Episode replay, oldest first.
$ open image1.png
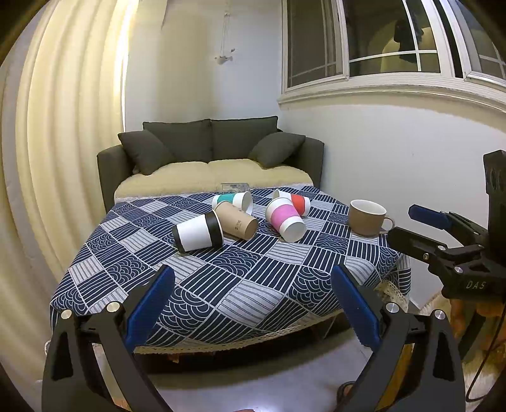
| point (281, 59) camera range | 134.8 centimetres. |
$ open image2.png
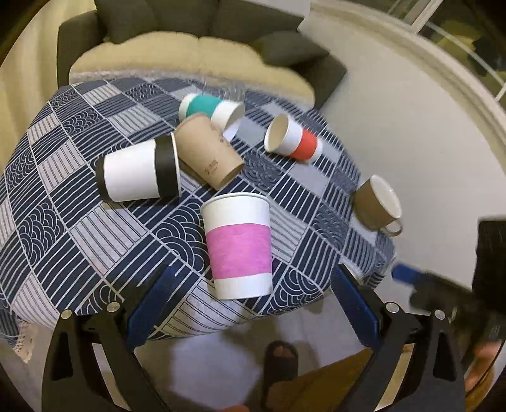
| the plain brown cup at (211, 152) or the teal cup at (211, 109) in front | The plain brown cup. |
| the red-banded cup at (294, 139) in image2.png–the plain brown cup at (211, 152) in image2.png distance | 15.2 centimetres. |
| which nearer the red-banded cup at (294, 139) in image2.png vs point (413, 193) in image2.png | The red-banded cup at (294, 139) in image2.png. |
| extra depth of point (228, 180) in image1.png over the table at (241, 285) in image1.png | 72.6 centimetres. |
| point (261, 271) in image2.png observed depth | 16.3 centimetres. |
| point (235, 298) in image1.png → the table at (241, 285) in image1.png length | 2.8 centimetres. |
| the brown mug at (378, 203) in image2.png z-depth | 29.7 centimetres. |
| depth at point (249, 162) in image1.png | 129.5 centimetres. |
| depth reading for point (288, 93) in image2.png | 72.6 centimetres. |
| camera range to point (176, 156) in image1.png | 129.8 centimetres. |
